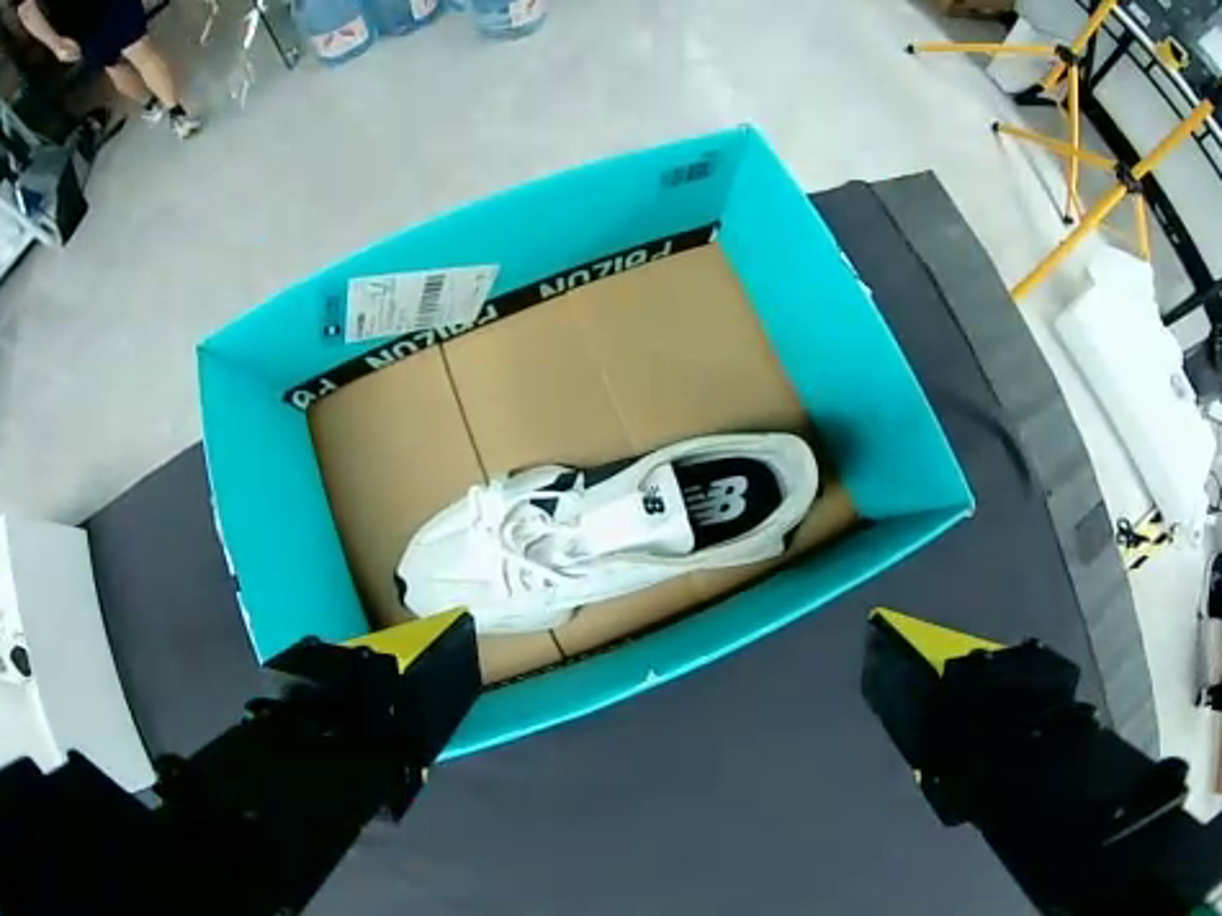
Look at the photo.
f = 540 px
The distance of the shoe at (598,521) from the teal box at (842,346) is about 19 cm.
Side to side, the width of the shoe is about 8 cm.
